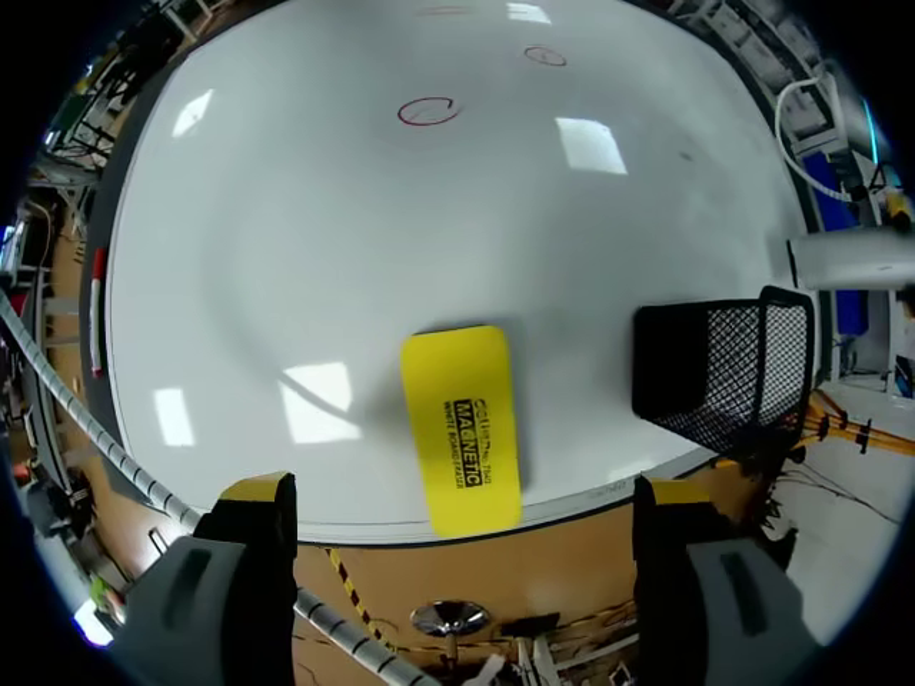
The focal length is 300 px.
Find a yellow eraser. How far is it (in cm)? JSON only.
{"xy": [455, 372], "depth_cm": 13.6}
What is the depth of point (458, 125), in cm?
15.2
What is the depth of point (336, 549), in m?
0.17
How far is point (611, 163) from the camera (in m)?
0.16
